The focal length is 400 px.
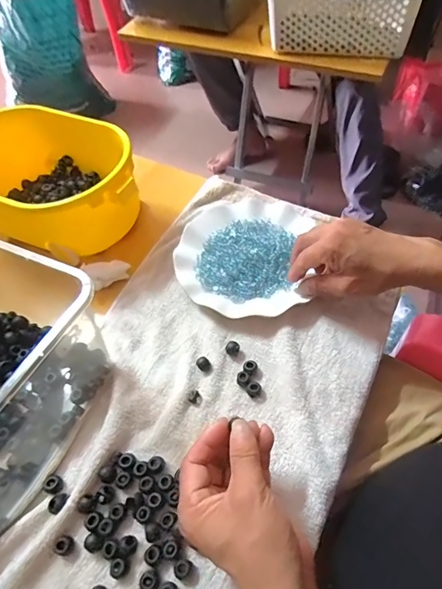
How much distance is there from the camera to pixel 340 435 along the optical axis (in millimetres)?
371

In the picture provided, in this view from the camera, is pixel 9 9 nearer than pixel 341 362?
No

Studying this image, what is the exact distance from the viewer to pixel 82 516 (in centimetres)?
36.1

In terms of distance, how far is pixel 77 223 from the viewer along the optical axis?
1.629 feet

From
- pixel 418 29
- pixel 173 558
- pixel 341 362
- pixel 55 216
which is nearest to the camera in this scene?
pixel 173 558

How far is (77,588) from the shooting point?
13.00 inches

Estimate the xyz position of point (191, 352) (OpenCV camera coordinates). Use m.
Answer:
(-0.029, 0.065, 0.446)

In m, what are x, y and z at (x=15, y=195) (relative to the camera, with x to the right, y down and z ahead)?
(-0.290, -0.140, 0.634)

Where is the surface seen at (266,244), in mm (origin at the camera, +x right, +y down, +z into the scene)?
(60, -61, 503)

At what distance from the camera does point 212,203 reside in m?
0.58

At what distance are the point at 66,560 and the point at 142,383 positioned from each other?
0.541ft

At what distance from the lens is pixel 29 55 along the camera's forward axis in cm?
147.8

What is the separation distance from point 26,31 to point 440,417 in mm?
1627

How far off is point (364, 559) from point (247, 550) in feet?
0.51

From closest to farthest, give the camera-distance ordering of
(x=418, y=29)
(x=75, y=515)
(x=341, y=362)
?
1. (x=75, y=515)
2. (x=341, y=362)
3. (x=418, y=29)

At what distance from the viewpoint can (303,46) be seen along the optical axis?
2.752 feet

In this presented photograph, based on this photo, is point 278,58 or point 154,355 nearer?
point 154,355

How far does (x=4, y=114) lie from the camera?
57.9 cm

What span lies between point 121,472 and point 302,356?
212 millimetres

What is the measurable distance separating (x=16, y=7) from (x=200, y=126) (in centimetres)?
62.5

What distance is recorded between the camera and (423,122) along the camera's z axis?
134.7 cm

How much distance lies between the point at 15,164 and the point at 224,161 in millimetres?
913

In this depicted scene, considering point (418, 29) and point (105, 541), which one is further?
point (418, 29)
